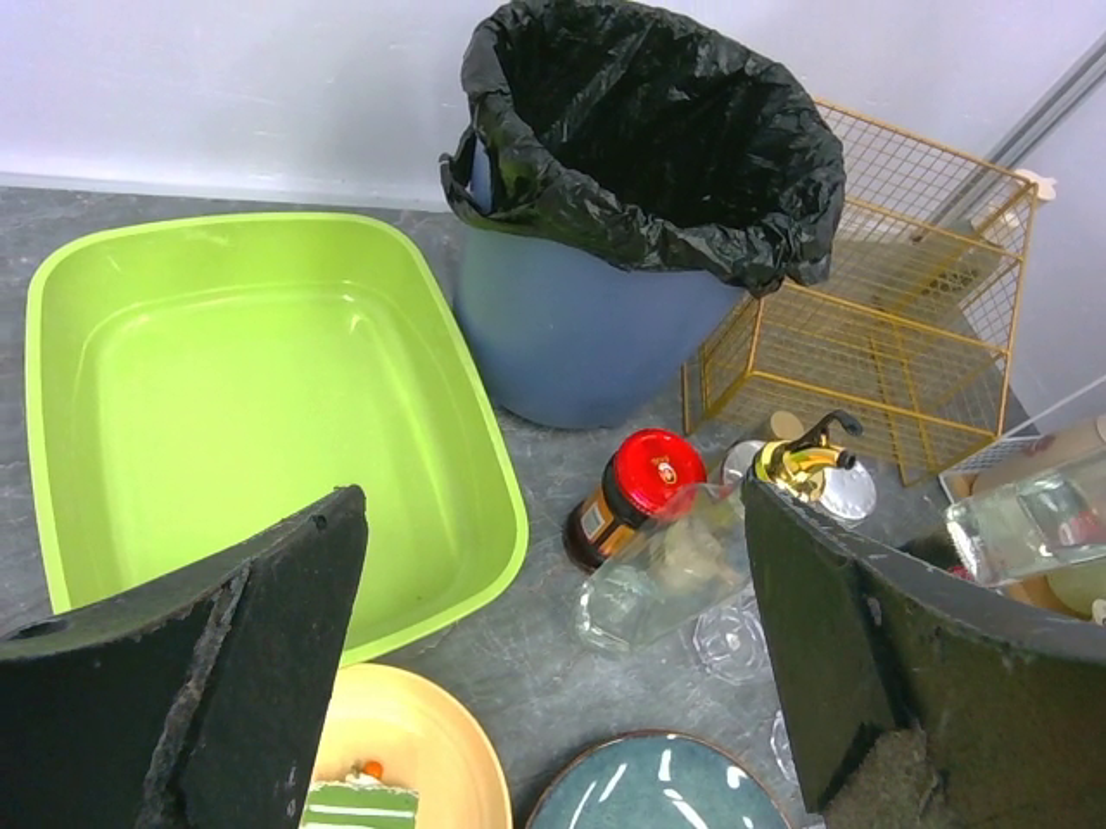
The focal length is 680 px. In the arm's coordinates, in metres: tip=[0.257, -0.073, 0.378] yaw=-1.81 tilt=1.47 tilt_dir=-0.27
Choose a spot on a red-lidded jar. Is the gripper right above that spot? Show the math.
Red-lidded jar: pixel (654, 461)
Where the gripper would land: (409, 748)
Error right in the picture ≈ 0.133 m
Error up in the picture ≈ 0.164 m
Picture right, in the arm's axes = (cos(yaw), sin(yaw)) = (cos(-1.81), sin(-1.81)) = (-0.237, -0.972)
Picture up, in the arm's axes = (-sin(yaw), cos(yaw)) = (0.972, -0.237)
Move = error right · picture right + error up · picture up = 0.133 · (-0.237, -0.972) + 0.164 · (0.972, -0.237) = (0.128, -0.168) m
Target = tip + move = (0.257, -0.073) + (0.128, -0.168) = (0.385, -0.241) m
Distance to move = √(0.128² + (-0.168)²) = 0.211 m
Lined up (within 0.02 m)? 0.211 ≥ 0.02, so no
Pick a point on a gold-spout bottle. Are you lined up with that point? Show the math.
Gold-spout bottle: pixel (792, 465)
Where the gripper would land: (409, 748)
Error right in the picture ≈ 0.145 m
Error up in the picture ≈ 0.091 m
Picture right, in the arm's axes = (cos(yaw), sin(yaw)) = (cos(-1.81), sin(-1.81)) = (-0.237, -0.972)
Picture up, in the arm's axes = (-sin(yaw), cos(yaw)) = (0.972, -0.237)
Move = error right · picture right + error up · picture up = 0.145 · (-0.237, -0.972) + 0.091 · (0.972, -0.237) = (0.054, -0.163) m
Target = tip + move = (0.257, -0.073) + (0.054, -0.163) = (0.311, -0.236) m
Distance to move = √(0.054² + (-0.163)²) = 0.172 m
Lined up (within 0.02 m)? 0.172 ≥ 0.02, so no
